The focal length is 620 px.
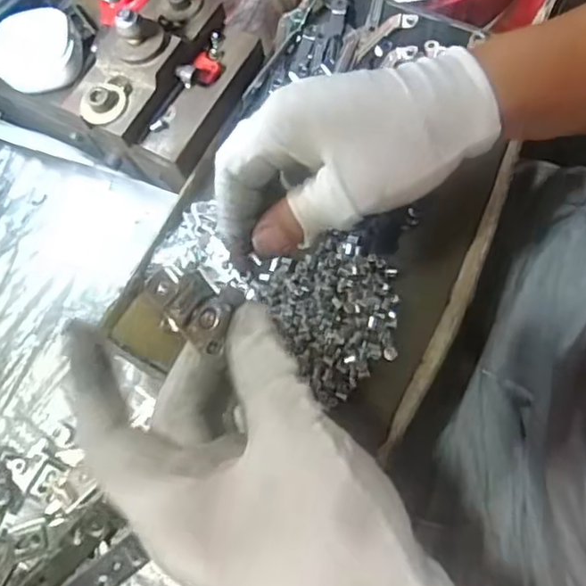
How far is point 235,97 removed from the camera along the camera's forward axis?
0.419 m

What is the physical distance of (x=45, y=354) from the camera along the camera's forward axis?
48.2 cm

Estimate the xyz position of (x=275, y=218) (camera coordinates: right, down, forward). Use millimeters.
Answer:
(-7, -36, 284)

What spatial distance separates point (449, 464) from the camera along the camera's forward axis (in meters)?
0.512

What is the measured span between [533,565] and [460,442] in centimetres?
9.4

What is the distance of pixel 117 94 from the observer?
0.388 meters

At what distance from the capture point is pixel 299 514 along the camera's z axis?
0.720 feet

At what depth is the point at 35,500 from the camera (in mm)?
444

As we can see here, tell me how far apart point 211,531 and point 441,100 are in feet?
0.599

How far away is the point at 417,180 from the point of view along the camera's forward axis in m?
0.262

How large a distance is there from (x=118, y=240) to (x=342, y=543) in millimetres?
346

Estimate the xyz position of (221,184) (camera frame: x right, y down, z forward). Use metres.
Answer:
(-0.031, -0.051, 0.278)

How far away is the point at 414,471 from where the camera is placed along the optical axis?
0.523 m

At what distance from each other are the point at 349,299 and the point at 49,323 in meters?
0.242

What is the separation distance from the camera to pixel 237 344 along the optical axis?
0.808ft

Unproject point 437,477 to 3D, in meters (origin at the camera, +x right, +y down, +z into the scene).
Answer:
(0.113, 0.134, 0.511)
